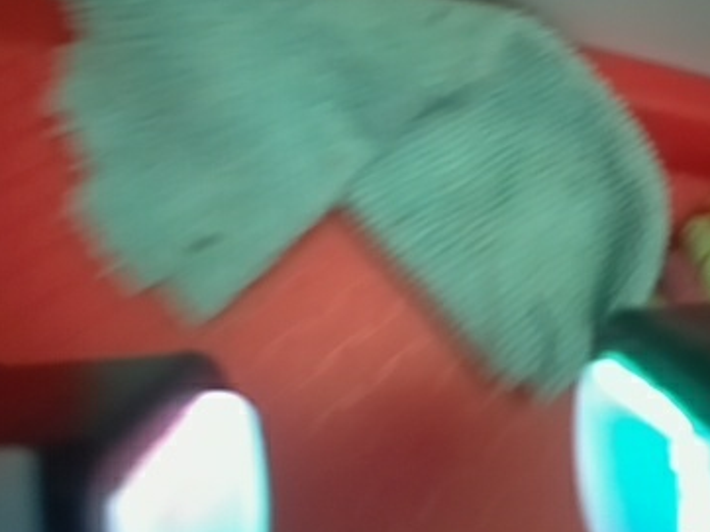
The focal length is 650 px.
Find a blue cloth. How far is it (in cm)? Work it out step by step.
Location: (244, 95)
Opposite edges: (55, 104), (664, 229)
Size in pixels = √((664 - 55)² + (229 - 104)²) = 622 px
Real size ≈ 11.8 cm
Distance = focal length × real size / size in pixels = 650 × 11.8 / 622 = 12.3 cm
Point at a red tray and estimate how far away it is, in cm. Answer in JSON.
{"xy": [422, 485], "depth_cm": 11.3}
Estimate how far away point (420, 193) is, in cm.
12.5
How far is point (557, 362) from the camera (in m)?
0.122
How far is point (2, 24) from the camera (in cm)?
11.9
